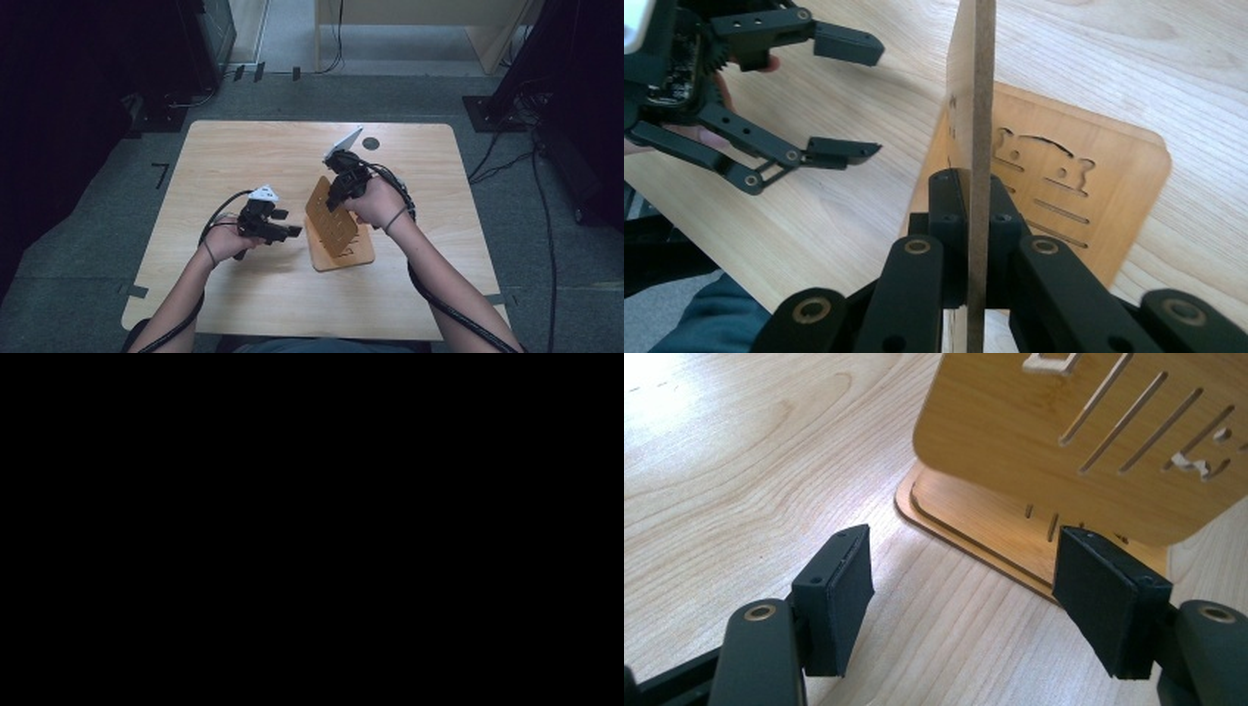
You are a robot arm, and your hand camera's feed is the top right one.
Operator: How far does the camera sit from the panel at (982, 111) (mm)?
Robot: 69
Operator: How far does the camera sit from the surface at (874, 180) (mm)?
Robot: 251
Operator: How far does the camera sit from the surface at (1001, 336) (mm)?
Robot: 232
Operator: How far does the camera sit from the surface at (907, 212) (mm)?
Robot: 240
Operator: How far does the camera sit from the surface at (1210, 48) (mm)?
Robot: 177
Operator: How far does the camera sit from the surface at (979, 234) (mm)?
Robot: 73
